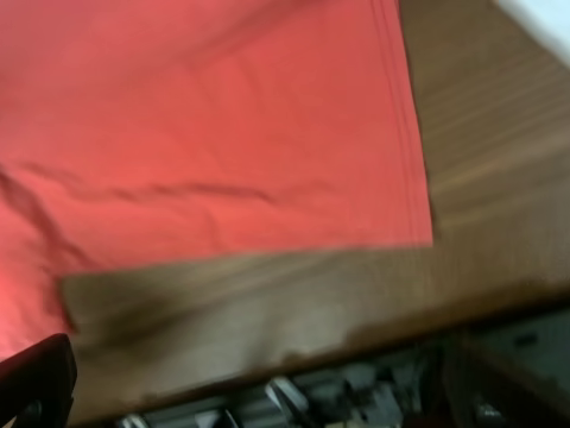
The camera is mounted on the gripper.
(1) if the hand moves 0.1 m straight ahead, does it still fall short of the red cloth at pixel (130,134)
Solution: yes
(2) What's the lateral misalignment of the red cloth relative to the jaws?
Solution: 0.135 m to the left
